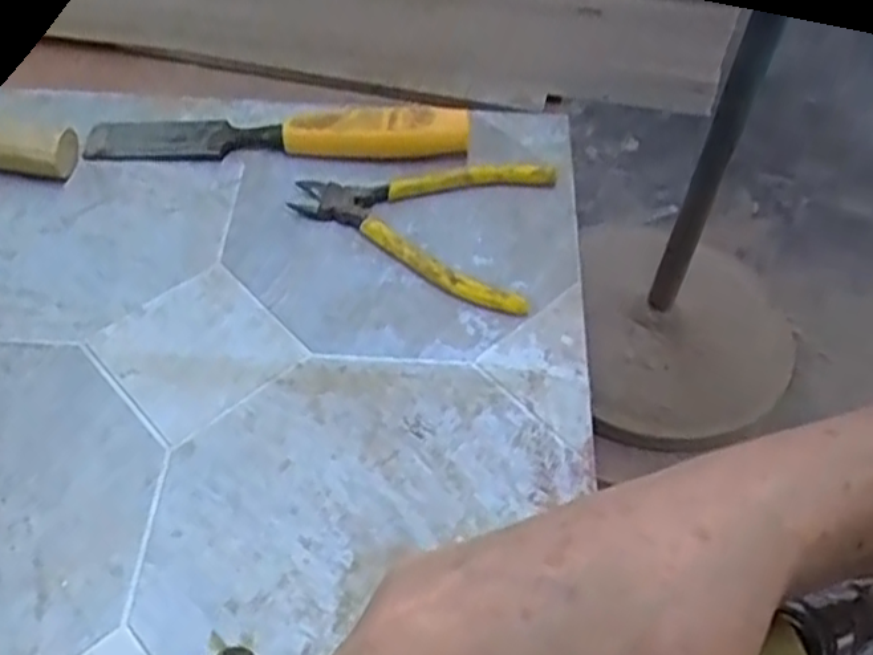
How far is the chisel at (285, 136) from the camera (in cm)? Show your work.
Edges: (89, 132), (470, 132)
Actual span across the view ≈ 22.8 cm
Span in pixels = 470 - 89 = 381 px
Focal length ≈ 880 px
Distance = focal length * actual span / span in pixels = 880 * 22.8 / 381 = 52.7 cm
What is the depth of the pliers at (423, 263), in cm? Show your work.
Edges: (288, 206), (555, 173)
Actual span across the view ≈ 15.3 cm
Span in pixels = sqrt((555 - 288)^2 + (206 - 173)^2) = 269 px
Distance = focal length * actual span / span in pixels = 880 * 15.3 / 269 = 50.1 cm
